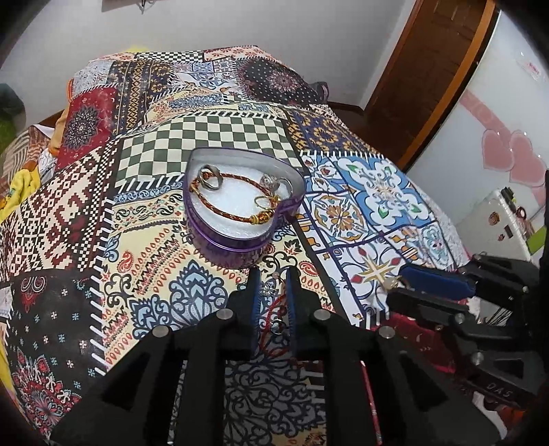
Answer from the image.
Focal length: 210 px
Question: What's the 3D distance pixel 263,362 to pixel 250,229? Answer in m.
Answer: Just about 0.084 metres.

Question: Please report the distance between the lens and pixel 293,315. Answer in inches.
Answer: It's 3.2 inches away.

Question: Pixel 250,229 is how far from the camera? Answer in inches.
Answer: Roughly 5.1 inches from the viewpoint.

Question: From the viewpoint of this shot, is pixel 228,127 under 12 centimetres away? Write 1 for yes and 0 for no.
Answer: 0

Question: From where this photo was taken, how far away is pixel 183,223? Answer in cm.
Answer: Around 15.3 centimetres.

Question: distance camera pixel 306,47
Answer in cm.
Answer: It's about 117.3 centimetres away.

